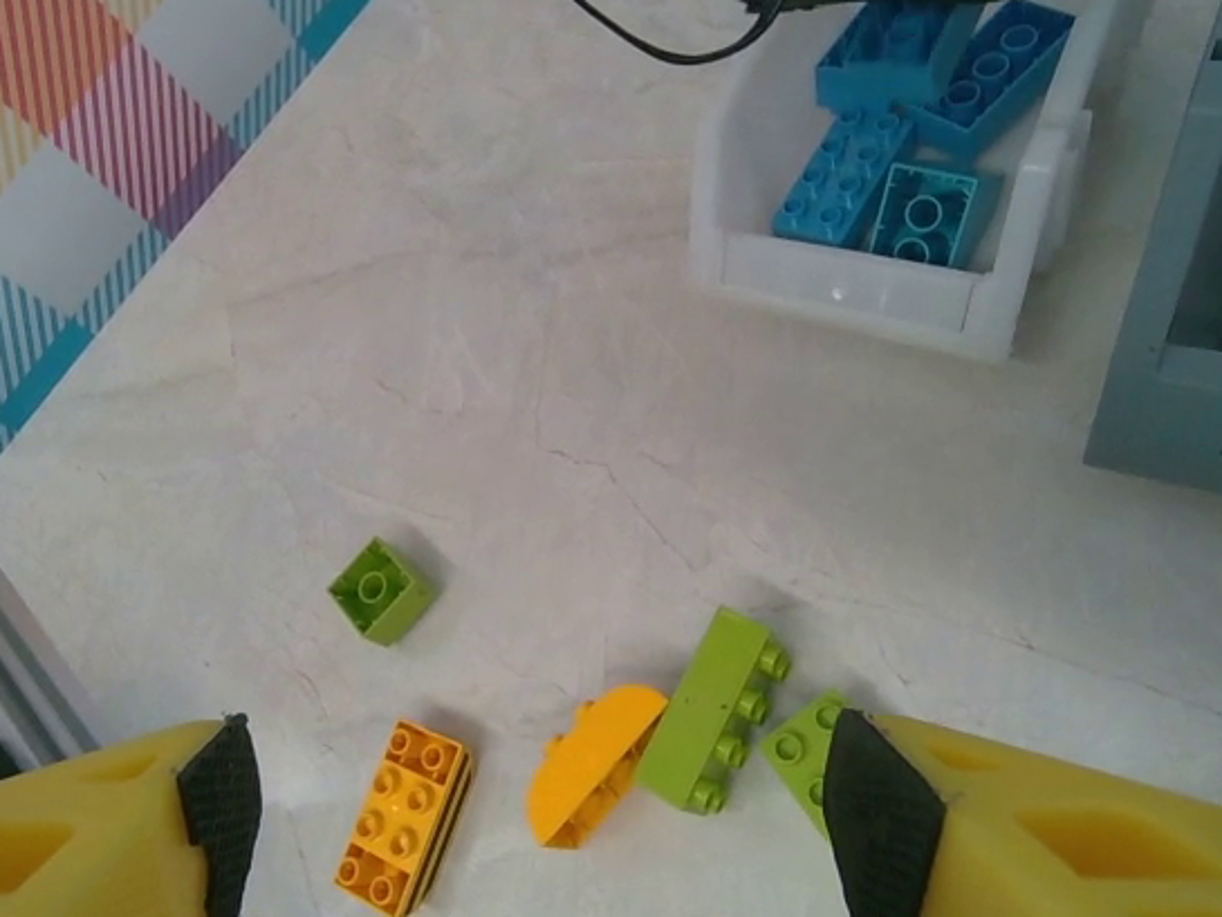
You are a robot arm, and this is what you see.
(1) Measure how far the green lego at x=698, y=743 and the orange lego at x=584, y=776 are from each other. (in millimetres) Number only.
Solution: 40
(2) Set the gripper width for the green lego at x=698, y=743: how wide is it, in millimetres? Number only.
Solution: 27
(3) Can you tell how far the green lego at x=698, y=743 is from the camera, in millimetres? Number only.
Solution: 278
